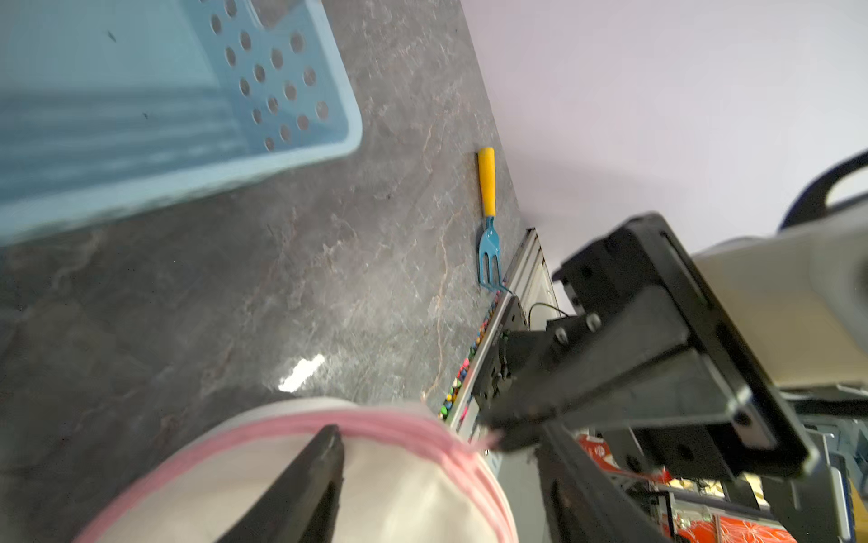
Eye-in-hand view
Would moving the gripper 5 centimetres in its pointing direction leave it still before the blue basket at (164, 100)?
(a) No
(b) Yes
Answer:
b
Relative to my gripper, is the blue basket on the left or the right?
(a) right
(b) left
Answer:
b
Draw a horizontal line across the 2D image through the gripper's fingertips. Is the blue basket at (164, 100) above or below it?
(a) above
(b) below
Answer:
a
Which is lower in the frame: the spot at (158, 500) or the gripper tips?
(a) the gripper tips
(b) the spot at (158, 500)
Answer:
b
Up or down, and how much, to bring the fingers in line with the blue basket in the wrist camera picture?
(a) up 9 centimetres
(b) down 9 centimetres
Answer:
a
